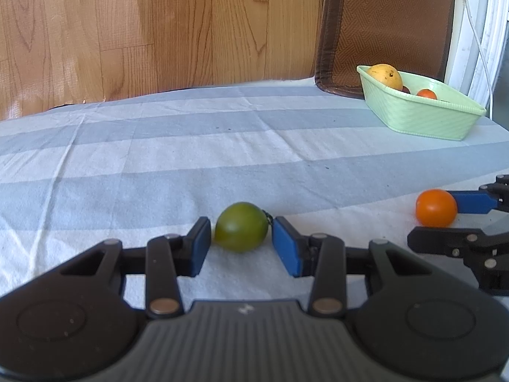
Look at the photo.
<question>For my lab report, what is the width of the green fruit? No need to be exact.</question>
<answer>30 mm</answer>
